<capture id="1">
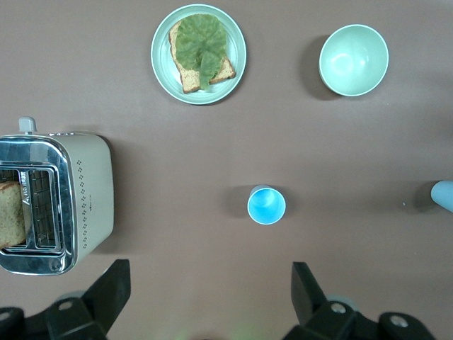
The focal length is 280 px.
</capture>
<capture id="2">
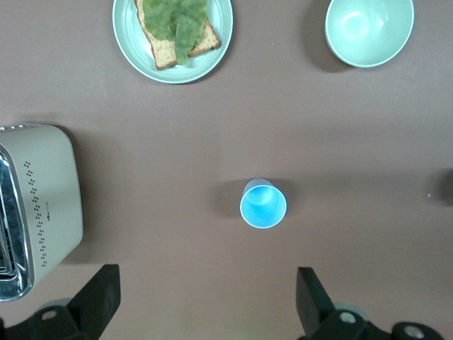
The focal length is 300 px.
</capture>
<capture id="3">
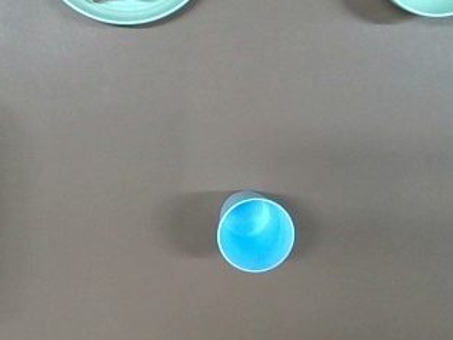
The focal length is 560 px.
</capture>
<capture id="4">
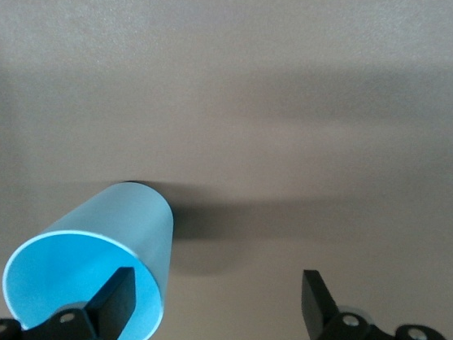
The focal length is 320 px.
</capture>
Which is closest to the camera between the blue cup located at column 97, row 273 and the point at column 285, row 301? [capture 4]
blue cup located at column 97, row 273
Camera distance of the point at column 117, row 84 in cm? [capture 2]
54.0
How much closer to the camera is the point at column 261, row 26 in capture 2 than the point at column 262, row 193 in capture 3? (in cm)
12.7
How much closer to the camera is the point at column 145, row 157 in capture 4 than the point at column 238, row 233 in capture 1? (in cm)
43.9
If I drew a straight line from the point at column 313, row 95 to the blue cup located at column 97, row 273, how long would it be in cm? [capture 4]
18.3
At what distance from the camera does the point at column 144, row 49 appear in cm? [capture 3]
60.0
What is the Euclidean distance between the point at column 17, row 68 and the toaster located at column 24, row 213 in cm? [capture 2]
28.6
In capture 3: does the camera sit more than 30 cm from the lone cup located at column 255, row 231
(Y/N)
Y
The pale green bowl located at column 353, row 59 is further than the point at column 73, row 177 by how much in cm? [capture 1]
10.6
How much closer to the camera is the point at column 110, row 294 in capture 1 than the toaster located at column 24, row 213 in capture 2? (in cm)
29.1
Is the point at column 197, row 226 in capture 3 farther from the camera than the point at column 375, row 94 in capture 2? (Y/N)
Y
